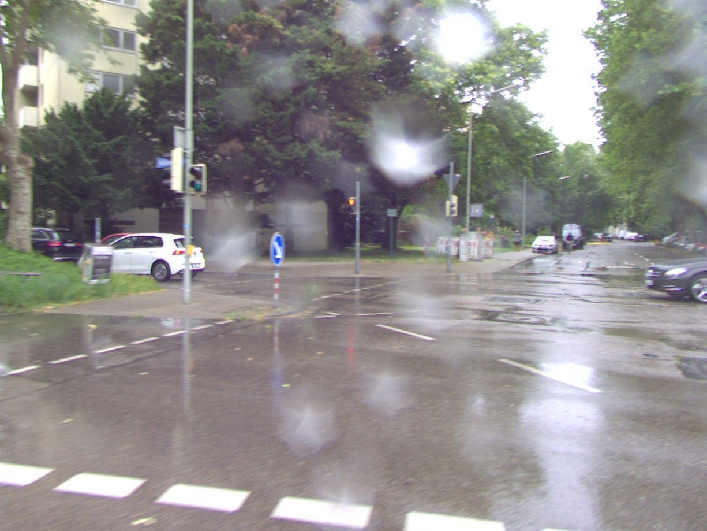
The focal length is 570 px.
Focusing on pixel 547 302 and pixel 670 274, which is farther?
pixel 670 274

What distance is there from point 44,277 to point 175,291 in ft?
11.2

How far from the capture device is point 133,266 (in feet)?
56.5

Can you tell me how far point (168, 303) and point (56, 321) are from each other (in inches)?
94.5

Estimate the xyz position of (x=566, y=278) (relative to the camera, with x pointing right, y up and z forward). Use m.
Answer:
(7.08, -0.40, 20.36)

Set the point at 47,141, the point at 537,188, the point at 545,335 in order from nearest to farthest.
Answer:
the point at 545,335
the point at 47,141
the point at 537,188

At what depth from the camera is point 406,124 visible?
2714 cm

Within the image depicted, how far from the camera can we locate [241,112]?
954 inches

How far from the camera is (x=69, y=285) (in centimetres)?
1265

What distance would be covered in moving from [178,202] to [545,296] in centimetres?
2395

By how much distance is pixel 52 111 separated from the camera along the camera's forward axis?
32.8 m

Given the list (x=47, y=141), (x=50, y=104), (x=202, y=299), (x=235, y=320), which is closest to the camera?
(x=235, y=320)

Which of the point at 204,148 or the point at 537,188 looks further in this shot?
the point at 537,188

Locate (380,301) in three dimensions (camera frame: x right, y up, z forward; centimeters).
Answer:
(56, -76, 1278)

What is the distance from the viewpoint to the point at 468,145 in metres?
34.2

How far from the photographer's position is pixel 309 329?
11.6 m

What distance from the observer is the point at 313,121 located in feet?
83.7

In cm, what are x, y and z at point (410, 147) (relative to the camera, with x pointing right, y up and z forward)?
(321, 654, 3316)

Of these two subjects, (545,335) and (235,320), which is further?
(235,320)

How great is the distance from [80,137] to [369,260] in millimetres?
15329

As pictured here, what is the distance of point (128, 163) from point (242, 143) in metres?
7.99

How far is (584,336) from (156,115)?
25.0 metres

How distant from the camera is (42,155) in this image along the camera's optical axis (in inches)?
1062
